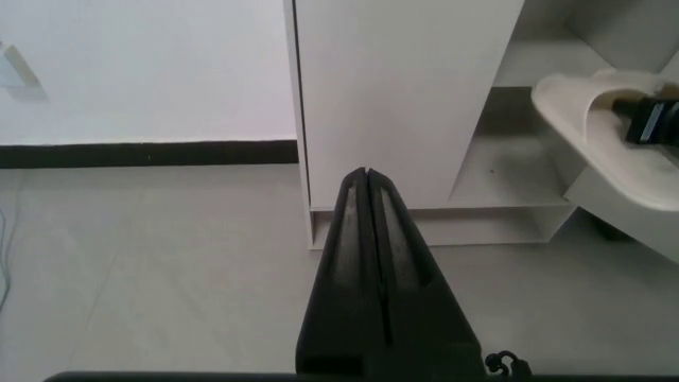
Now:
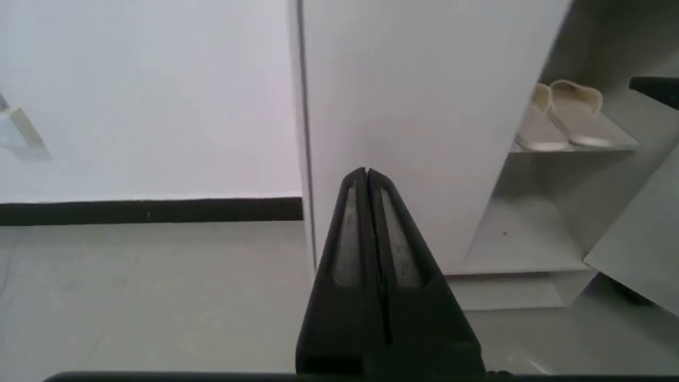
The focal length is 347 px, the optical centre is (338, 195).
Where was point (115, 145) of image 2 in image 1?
[111, 87]
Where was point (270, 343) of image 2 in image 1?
[268, 273]
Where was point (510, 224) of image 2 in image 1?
[496, 162]
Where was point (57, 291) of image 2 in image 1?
[67, 228]
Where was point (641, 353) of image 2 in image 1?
[610, 282]
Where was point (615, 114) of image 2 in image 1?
[602, 50]
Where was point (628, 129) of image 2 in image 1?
[612, 65]
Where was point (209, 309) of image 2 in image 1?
[211, 244]
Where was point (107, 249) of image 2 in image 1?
[111, 191]
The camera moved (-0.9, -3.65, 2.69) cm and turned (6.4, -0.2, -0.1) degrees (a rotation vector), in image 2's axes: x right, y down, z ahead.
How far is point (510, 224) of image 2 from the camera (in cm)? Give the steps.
In image 1: (496, 162)
Lens distortion: small
With the camera's turn undone = (496, 162) rotated by (-6.4, 0.2, 0.1) degrees = (497, 201)
Shift in y = 201 - 224 = -23 px
Pixels from centre = 201 - 195 = 6 px
Depth = (focal length · move down - pixels from centre · move ahead) / shift = (347 · (-3.65) - 6 · 2.69) / (-23) = (-1266.55 - 16.14) / (-23) = -1282.69 / (-23) = 55.8 cm
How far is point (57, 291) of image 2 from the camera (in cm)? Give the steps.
In image 1: (67, 228)
Lens distortion: small
With the camera's turn undone = (67, 228) rotated by (-6.4, 0.2, 0.1) degrees = (64, 267)
Shift in y = 267 - 291 = -24 px
Pixels from centre = 267 - 195 = 72 px
Depth = (focal length · move down - pixels from centre · move ahead) / shift = (347 · (-3.65) - 72 · 2.69) / (-24) = (-1266.55 - 193.68) / (-24) = -1460.23 / (-24) = 60.8 cm
